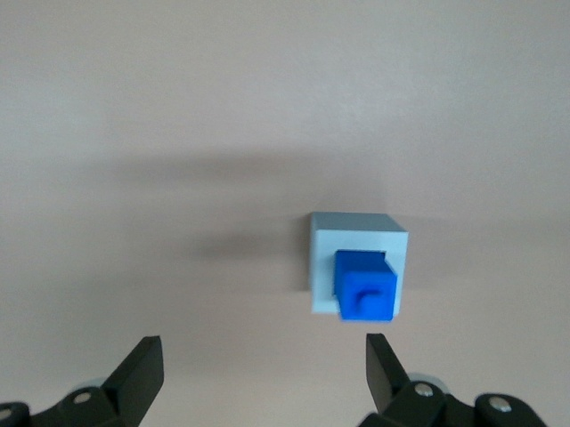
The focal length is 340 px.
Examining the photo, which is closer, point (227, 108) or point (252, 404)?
point (227, 108)

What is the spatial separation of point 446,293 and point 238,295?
27.2 cm

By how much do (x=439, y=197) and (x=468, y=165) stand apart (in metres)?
0.049

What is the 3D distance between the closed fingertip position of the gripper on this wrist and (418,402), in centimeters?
7.9

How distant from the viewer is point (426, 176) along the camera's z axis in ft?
1.347

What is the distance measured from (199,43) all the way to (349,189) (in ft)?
0.781

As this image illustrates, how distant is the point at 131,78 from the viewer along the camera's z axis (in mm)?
387

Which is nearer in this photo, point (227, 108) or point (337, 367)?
point (227, 108)

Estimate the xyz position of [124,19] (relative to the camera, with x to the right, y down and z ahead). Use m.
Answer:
(-0.181, -0.215, 0.373)

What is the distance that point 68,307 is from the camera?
455mm

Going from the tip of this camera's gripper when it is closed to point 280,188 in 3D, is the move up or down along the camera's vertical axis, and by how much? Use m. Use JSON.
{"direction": "up", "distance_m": 0.085}

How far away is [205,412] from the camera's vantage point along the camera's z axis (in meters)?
0.491

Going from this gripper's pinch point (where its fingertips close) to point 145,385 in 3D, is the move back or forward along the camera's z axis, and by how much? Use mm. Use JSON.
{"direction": "back", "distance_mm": 30}

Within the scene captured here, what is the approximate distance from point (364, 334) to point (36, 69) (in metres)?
0.512

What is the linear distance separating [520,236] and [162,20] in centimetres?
49.5

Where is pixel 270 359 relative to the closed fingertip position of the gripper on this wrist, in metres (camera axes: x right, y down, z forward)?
(-0.016, 0.147, 0.315)

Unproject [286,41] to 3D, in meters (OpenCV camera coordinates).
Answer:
(-0.003, -0.191, 0.377)

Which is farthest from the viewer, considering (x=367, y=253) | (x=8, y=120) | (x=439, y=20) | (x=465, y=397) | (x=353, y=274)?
(x=465, y=397)

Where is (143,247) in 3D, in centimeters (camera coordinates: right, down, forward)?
(-18.4, 4.3, 43.5)

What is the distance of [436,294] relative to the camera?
0.446m

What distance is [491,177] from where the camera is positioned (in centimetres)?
41.0

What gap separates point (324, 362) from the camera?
0.470 metres

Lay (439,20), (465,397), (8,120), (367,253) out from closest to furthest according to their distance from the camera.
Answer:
(367,253) < (439,20) < (8,120) < (465,397)

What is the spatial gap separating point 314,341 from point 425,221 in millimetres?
215

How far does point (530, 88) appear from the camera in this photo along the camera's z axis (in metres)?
0.386

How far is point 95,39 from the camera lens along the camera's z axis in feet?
1.241

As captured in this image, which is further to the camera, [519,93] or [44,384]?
[44,384]
